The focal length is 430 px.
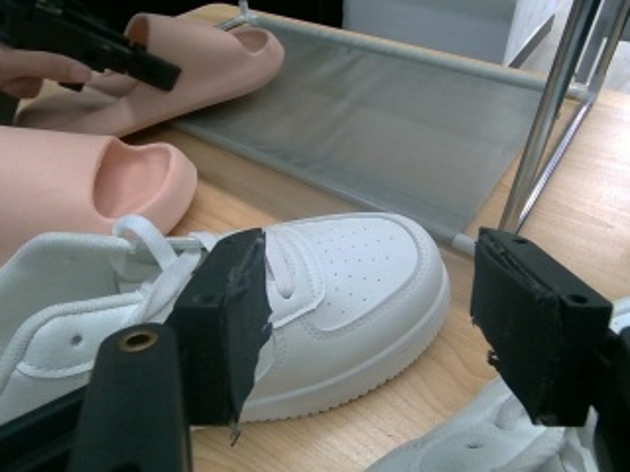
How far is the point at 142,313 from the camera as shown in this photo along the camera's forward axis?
152mm

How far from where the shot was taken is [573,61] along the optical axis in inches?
7.17

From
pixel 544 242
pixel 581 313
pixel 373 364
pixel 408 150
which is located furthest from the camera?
pixel 408 150

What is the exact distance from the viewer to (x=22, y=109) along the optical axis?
0.40 meters

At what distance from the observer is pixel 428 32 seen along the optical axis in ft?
5.73

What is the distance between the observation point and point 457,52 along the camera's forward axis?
5.658ft

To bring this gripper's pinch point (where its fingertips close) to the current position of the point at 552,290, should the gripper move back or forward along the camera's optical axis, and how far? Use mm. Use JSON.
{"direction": "back", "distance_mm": 40}

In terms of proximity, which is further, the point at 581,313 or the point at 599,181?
the point at 599,181

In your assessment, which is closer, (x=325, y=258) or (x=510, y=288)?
(x=510, y=288)

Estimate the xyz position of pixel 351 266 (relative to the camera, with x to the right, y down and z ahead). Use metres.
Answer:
(0.018, 0.015, 0.206)

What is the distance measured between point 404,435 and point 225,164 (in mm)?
265

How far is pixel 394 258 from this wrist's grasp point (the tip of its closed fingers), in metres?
0.10

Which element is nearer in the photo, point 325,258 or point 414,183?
point 325,258

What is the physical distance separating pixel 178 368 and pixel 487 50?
1891mm

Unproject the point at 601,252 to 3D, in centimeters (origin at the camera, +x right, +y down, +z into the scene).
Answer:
(19.3, 1.1, 27.9)

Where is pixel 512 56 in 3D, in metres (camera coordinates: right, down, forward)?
(0.812, -0.738, 1.708)

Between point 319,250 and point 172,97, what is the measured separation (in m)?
0.27

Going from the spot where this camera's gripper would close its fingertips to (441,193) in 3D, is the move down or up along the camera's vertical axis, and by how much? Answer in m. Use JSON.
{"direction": "up", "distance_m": 0.039}

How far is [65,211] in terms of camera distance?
275 millimetres

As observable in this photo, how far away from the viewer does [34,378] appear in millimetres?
141

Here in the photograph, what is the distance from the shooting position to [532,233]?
11.63 inches

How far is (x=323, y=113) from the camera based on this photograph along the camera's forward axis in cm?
42.4

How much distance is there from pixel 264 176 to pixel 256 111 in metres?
0.11

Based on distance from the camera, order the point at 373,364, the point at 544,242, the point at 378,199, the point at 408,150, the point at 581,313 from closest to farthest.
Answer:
1. the point at 581,313
2. the point at 373,364
3. the point at 544,242
4. the point at 378,199
5. the point at 408,150

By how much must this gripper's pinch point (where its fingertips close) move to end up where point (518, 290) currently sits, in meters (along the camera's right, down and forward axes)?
(0.025, 0.004, -0.032)
